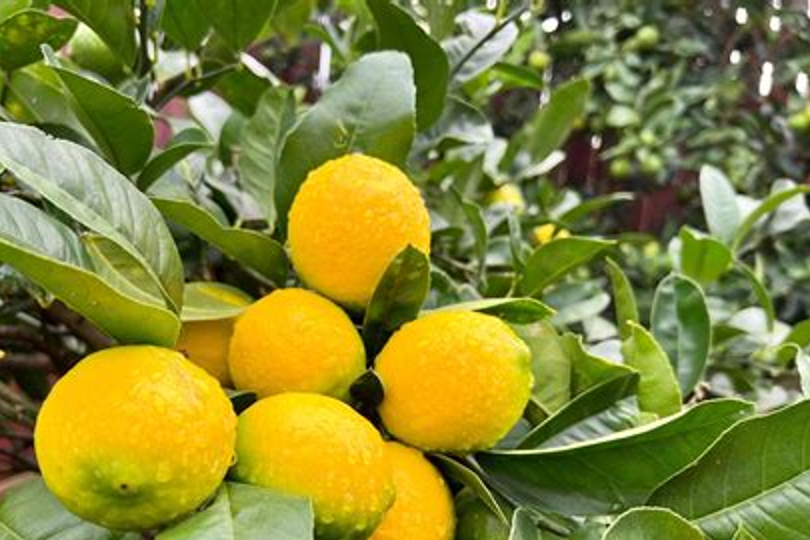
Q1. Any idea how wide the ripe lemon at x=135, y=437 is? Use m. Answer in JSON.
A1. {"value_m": 0.065}

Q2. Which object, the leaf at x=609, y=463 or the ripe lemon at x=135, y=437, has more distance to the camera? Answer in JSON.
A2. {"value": "leaf"}

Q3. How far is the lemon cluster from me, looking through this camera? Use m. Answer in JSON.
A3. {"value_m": 0.506}

